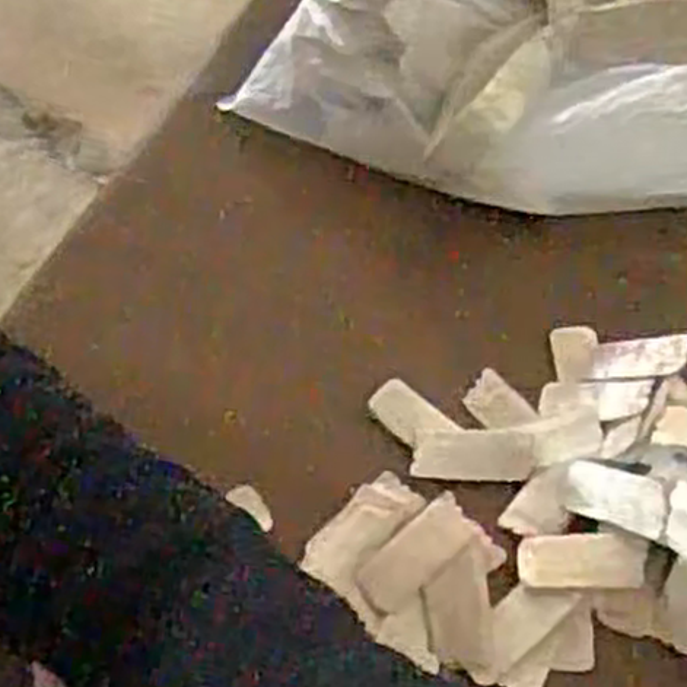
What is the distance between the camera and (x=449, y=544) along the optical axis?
0.38 meters

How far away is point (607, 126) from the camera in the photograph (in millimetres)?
428

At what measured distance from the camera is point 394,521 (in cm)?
38.3

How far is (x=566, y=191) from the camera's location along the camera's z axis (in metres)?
0.44

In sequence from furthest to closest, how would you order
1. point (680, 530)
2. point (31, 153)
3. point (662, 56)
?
point (31, 153)
point (662, 56)
point (680, 530)

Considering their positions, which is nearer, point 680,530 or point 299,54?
point 680,530

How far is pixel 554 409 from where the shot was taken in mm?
403

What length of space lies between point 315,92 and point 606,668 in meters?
0.24

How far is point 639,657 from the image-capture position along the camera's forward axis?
366 mm

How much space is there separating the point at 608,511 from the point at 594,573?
0.070 ft

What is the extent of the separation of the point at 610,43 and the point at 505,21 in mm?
44

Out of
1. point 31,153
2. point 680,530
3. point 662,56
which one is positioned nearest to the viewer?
point 680,530

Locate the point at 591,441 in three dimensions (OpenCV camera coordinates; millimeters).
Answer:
(86, 33, 393)

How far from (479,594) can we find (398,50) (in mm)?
215

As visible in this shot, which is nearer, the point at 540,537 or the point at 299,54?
the point at 540,537

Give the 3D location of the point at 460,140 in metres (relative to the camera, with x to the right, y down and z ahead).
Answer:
(0.046, -0.079, 0.431)

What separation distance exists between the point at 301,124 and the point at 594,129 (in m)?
0.12

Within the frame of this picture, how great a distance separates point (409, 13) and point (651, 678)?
0.27m

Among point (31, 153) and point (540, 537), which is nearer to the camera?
point (540, 537)

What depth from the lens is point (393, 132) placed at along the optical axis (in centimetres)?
44.1

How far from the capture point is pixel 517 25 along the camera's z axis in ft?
1.50

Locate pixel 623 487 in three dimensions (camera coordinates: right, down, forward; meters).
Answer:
(0.094, 0.048, 0.379)

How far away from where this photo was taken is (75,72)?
142.0 centimetres
